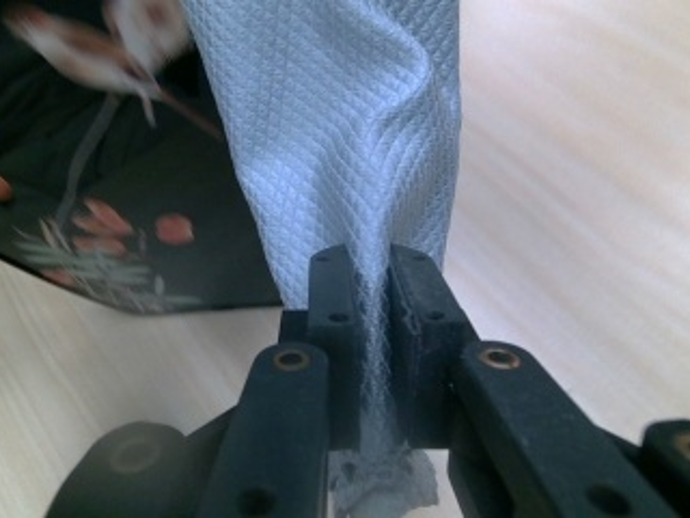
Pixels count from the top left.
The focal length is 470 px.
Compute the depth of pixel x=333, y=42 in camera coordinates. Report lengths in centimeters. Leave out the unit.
9.8
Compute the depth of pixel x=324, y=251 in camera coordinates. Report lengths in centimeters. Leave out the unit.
9.6
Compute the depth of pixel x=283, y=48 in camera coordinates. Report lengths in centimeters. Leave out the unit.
9.9
